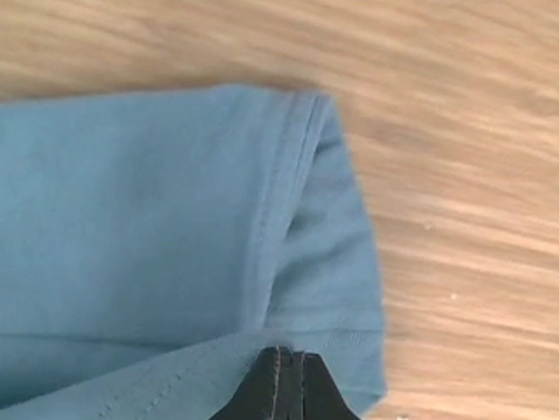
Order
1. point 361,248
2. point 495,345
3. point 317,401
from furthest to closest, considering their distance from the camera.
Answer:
point 495,345, point 361,248, point 317,401

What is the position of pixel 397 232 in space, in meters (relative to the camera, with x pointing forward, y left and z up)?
(0.219, -0.038, -0.008)

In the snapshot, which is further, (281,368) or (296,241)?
(296,241)

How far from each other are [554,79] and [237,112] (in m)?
0.108

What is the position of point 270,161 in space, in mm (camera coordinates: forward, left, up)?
(200, 2, 14)

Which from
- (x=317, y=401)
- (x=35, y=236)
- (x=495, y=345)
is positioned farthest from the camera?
(x=495, y=345)

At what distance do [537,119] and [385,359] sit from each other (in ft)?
0.309

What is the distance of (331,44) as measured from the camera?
0.677 ft

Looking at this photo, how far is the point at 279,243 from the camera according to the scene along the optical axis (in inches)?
7.98

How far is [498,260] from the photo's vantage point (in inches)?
9.03

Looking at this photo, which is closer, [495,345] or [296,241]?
[296,241]

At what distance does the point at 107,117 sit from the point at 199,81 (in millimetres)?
28

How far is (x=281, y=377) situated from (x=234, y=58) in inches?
4.25

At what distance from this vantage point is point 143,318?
197mm

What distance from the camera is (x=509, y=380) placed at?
236 mm

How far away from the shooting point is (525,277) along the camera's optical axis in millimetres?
233

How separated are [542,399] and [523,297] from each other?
0.136ft

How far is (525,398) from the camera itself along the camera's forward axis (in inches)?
9.41

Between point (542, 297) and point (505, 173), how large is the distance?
0.047 metres

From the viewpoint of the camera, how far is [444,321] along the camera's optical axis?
227 mm

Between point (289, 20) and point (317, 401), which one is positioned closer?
point (317, 401)

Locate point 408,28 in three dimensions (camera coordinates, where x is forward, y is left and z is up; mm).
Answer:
(212, -39, 54)

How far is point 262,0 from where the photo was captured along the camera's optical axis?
0.656ft
